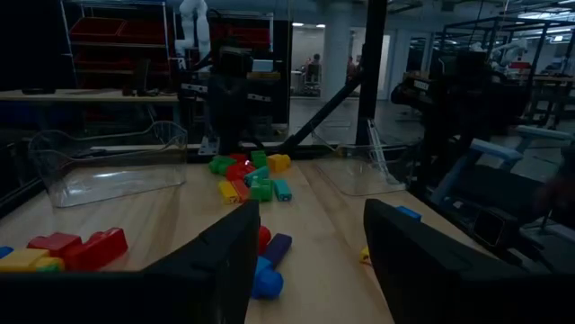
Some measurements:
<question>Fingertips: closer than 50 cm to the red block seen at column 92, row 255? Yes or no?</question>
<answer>yes</answer>
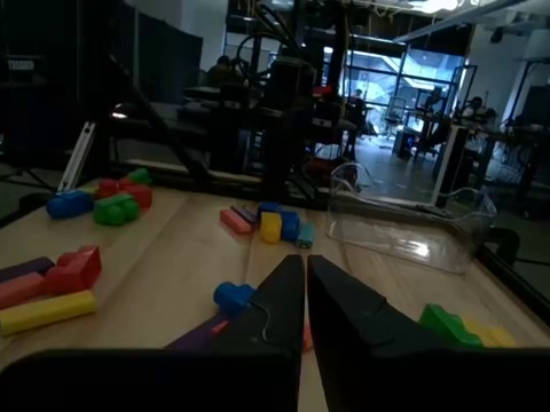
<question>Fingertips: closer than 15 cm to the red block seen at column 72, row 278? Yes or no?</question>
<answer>no</answer>
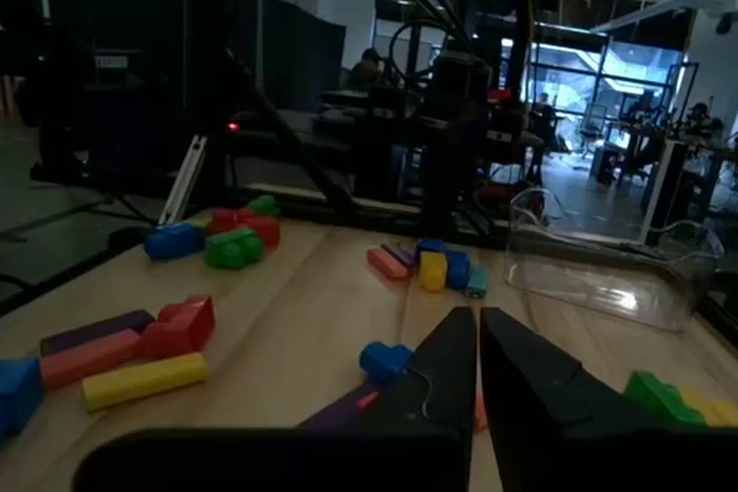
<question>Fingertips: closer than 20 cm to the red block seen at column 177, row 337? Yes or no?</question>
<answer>no</answer>
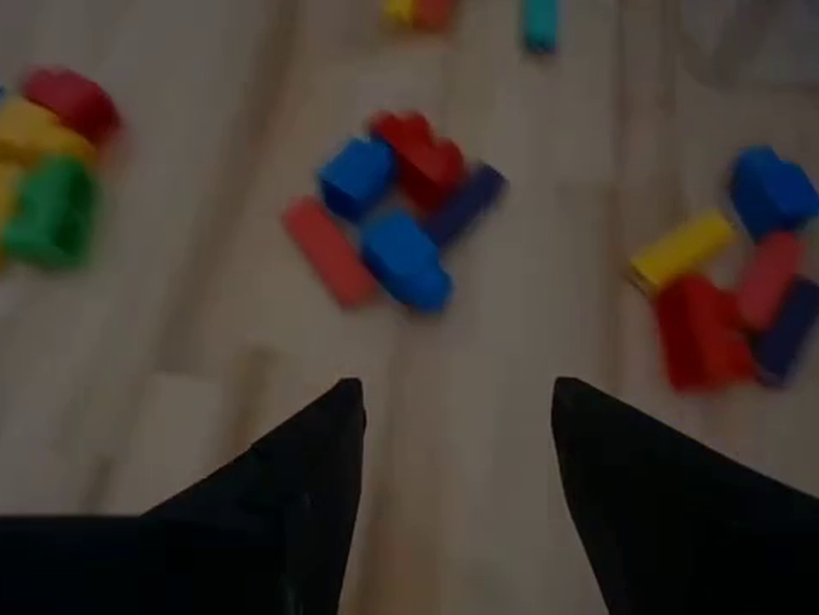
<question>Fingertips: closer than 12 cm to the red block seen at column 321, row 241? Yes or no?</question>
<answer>no</answer>
